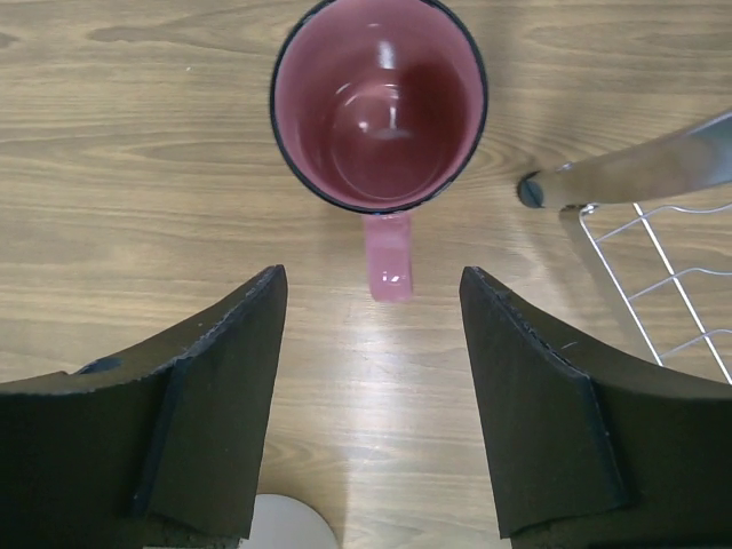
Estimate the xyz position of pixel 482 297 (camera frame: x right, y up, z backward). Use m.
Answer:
(0.029, -0.014, -0.126)

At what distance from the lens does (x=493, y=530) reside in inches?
12.29

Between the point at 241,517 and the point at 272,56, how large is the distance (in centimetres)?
30.9

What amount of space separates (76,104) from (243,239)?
168mm

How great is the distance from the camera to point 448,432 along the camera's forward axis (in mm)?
316

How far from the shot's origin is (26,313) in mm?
338

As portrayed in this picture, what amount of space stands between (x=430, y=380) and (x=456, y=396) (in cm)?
2.2

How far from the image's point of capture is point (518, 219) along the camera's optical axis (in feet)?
1.039

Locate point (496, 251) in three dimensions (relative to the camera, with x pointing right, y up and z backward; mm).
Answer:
(84, -1, -318)

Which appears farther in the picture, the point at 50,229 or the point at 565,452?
the point at 50,229

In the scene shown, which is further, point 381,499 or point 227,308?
point 381,499

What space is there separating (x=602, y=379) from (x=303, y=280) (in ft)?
0.892

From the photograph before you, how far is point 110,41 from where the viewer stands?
340mm

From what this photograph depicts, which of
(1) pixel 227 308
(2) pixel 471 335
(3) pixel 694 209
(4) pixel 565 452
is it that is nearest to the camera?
(4) pixel 565 452

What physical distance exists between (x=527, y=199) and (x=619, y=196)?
12.5 cm

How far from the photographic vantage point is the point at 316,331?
0.324 metres

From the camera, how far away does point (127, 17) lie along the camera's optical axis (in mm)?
340

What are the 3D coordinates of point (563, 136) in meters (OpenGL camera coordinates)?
(0.130, 0.079, -0.318)

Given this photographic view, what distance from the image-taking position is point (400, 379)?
0.319 metres

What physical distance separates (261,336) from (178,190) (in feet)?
0.826

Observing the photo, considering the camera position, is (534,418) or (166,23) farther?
(166,23)

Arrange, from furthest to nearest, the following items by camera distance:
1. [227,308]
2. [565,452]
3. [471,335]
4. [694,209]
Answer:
[694,209] > [471,335] > [227,308] > [565,452]

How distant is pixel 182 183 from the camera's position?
333 mm
